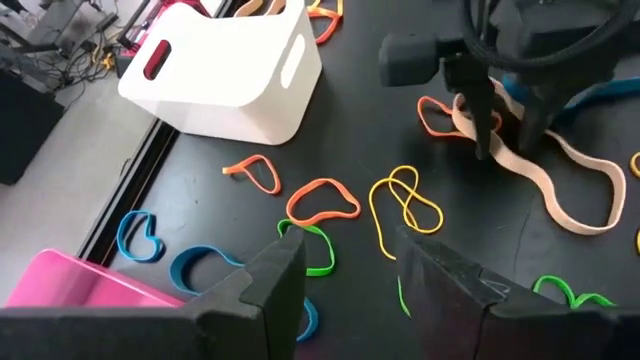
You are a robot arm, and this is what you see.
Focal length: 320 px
From the viewpoint of this photo, the spot at pixel [347, 318] is 25 centimeters away.
Of the spot at pixel [528, 219] and the spot at pixel [247, 185], the more remote from the camera is the spot at pixel [247, 185].
Measured from the camera, the closer of the spot at pixel [524, 265] and the spot at pixel [417, 238] is the spot at pixel [417, 238].
From the viewpoint of this photo, the spot at pixel [35, 141] is 204 centimeters away.
The distance separating the spot at pixel [613, 96] and the spot at pixel [524, 265] is roughly 16 centimeters.
The spot at pixel [35, 141] and the spot at pixel [417, 238] sit about 271 centimeters from each other.
The straight-line distance between the spot at pixel [347, 318] and the spot at pixel [247, 185] is 17 centimeters.
